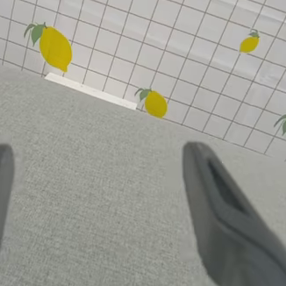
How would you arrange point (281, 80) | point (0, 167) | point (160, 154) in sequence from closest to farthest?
point (0, 167) < point (160, 154) < point (281, 80)

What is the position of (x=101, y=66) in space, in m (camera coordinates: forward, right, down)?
(0.959, -0.096, -0.173)

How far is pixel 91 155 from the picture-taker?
1.153 feet

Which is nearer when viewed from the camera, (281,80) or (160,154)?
(160,154)

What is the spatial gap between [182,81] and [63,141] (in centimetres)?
63.7

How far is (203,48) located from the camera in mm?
919

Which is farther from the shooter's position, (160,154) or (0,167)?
(160,154)

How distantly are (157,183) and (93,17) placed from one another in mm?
644

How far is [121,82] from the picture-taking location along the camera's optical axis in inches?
38.37

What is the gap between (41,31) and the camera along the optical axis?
0.929 meters

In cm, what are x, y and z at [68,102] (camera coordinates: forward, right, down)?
(42.9, -7.6, -4.2)

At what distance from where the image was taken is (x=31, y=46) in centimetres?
95.0

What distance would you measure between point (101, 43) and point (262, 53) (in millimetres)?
336

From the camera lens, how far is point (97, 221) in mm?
287

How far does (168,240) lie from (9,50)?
2.597ft

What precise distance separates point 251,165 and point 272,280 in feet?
1.225

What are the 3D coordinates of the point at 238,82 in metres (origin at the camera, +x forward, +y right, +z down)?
(0.948, 0.198, -0.132)

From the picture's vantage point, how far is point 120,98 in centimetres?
97.6

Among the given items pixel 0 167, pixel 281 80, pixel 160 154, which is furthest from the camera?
pixel 281 80

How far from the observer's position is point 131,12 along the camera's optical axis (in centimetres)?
89.4

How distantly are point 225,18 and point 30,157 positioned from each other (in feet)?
2.193

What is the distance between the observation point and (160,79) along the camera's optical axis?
96.2cm
